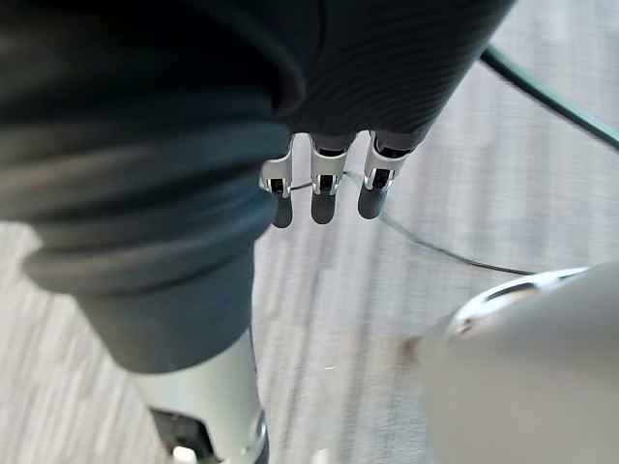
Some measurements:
From this vantage point, how far off is point (325, 196)? Tell me briefly.

Estimated at 17.3 cm.

From this vantage point, how far off is point (396, 446)? Tell me briefly.

Estimated at 49.6 cm.

From this vantage point, how far off is point (355, 356)? Tell me briefly.

Estimated at 55.0 cm.

